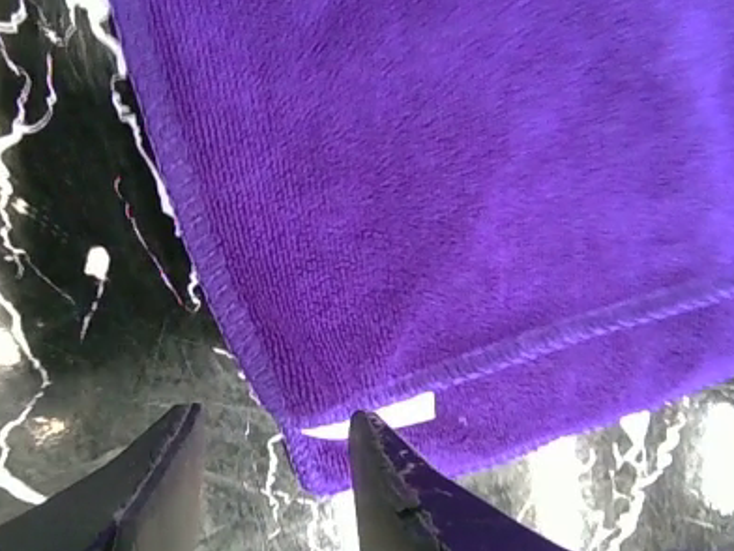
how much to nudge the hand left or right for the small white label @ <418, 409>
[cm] right: 3.3
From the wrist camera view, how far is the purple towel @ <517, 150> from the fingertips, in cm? 7.7
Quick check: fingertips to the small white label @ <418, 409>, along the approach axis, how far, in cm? 1.7
